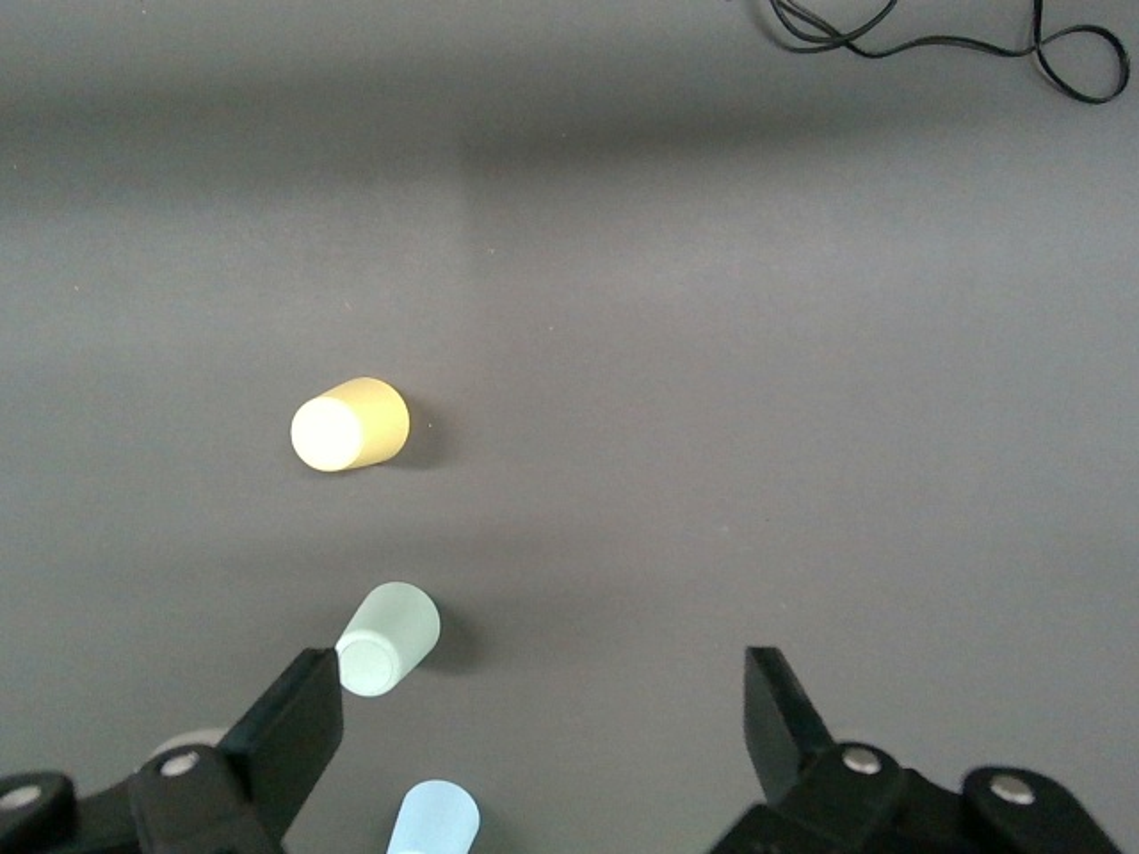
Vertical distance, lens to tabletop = 23 in
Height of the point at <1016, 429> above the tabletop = 0 in
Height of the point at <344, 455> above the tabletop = 3 in
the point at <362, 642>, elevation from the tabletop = 3 in
